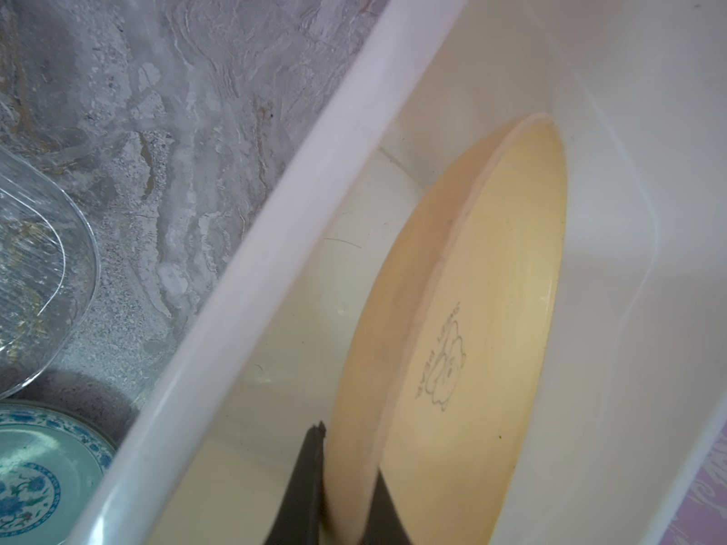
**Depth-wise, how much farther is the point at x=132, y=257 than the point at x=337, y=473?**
12.9cm.

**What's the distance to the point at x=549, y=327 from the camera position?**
19.1cm.

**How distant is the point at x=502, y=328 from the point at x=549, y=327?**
3.0cm.

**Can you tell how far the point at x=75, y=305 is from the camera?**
18.7cm.

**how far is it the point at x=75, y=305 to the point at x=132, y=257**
4.5cm.

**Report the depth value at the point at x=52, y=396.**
19.1cm.

